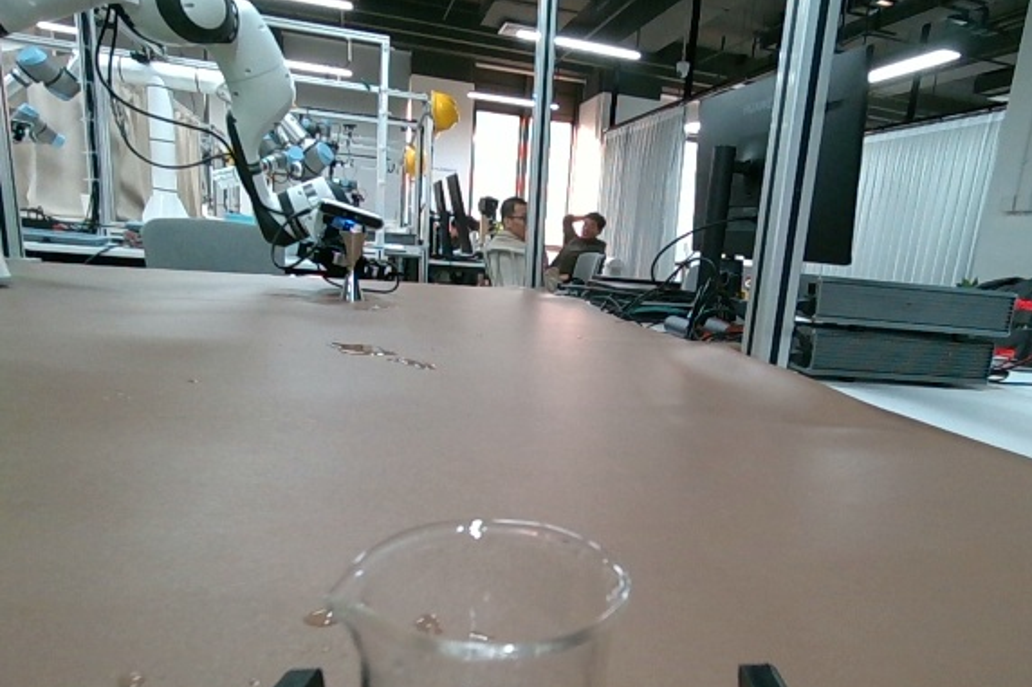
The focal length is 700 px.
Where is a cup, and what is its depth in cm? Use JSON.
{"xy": [479, 621], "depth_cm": 22.4}
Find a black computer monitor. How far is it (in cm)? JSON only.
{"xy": [735, 116], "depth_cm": 133.7}
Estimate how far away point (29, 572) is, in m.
0.230
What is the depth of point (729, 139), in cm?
134.9
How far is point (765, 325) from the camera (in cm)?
75.2
